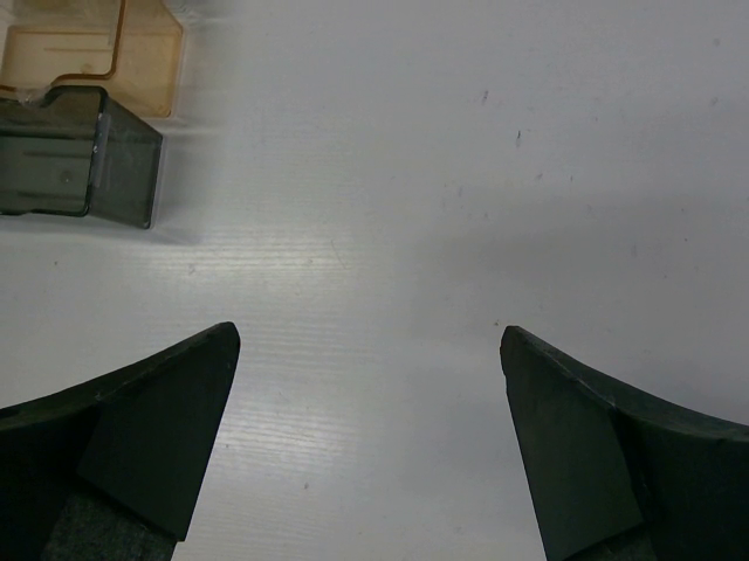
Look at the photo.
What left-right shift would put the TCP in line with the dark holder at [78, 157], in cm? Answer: 22.2 cm left
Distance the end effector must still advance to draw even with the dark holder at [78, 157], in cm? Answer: about 20.1 cm
